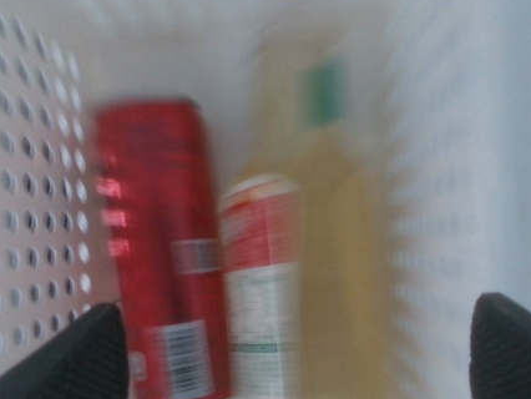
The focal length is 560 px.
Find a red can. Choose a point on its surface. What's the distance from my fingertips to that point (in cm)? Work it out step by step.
Where the fingertips would meet: at (297, 344), depth ≈ 11.9 cm
Red can: at (155, 183), depth ≈ 24.7 cm
Forward = object depth - fingertip depth = 24.7 - 11.9 = 12.8 cm
Right of the fingertips ≈ -5.8 cm
Down from the fingertips ≈ -3.7 cm
Straight-line distance = √(forward² + right² + down²) = √(12.8² + (-5.8)² + (-3.7)²) = 14.5 cm
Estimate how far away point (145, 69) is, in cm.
29.7
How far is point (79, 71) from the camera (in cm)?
28.1
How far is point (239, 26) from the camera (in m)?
0.285
